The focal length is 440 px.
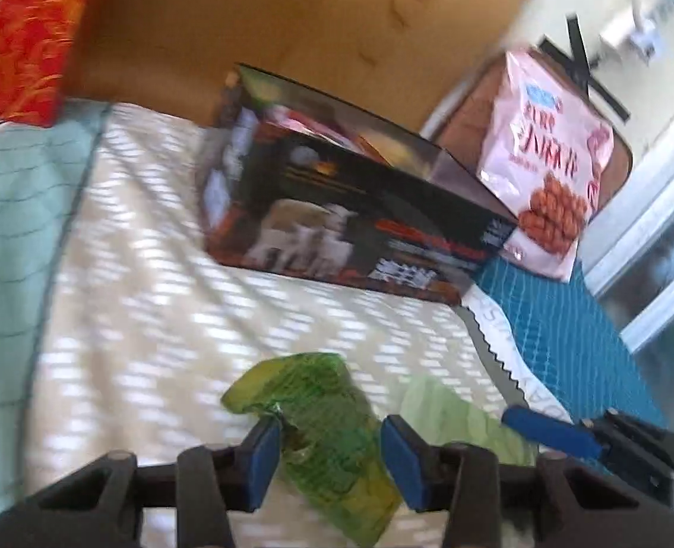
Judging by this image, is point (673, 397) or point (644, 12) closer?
point (644, 12)

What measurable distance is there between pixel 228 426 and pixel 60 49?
0.875 feet

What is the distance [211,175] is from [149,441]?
16.5 cm

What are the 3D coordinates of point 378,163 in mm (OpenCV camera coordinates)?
(22, -58, 228)

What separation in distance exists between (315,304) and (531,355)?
199mm

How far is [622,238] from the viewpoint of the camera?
0.667 m

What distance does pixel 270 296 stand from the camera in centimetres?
23.7

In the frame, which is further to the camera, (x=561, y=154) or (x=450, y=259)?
(x=561, y=154)

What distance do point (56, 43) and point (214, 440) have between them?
27.1 centimetres

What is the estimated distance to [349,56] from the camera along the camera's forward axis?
1.331ft

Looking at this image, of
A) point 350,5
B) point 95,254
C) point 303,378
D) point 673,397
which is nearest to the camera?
point 303,378

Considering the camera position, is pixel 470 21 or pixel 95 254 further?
pixel 470 21

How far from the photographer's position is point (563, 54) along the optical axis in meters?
0.450

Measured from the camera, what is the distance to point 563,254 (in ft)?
1.578

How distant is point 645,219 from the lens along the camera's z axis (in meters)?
0.633

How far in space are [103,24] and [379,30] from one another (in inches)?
10.05

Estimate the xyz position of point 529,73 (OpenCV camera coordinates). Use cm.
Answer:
(20.7, -22.4, 41.7)

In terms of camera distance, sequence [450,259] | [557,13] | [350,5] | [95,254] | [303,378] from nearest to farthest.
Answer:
[303,378], [95,254], [450,259], [350,5], [557,13]

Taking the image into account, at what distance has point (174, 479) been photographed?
0.273 feet

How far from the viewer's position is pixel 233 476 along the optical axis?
3.59 inches

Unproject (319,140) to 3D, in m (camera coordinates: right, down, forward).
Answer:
(-0.009, -0.065, 0.208)

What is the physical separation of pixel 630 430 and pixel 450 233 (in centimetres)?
16.6

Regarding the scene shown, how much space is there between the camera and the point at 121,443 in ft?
0.442
